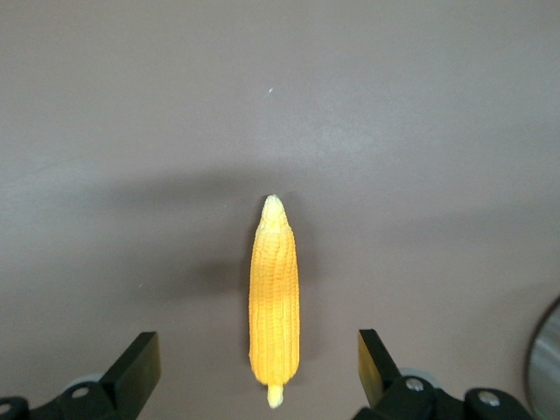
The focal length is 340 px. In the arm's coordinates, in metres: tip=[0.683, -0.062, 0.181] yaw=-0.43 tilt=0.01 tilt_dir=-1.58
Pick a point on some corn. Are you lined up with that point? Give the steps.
Corn: pixel (275, 286)
Spot straight below the gripper: (267, 257)
Gap right in the image ~ 0.006 m
Gap up in the image ~ -0.027 m
Image right, in the arm's axes = (cos(yaw), sin(yaw)) = (cos(-0.43), sin(-0.43)) = (0.909, -0.417)
Image up, in the arm's axes = (-sin(yaw), cos(yaw)) = (0.417, 0.909)
Move = gap right * image right + gap up * image up = 0.006 * (0.909, -0.417) + (-0.027) * (0.417, 0.909) = (-0.006, -0.027) m
New position = tip + move = (0.683, -0.062) + (-0.006, -0.027) = (0.677, -0.089) m
Length of the move = sqrt((-0.006)**2 + (-0.027)**2) = 0.028 m
Lined up (within 0.02 m)? 0.028 >= 0.02, so no
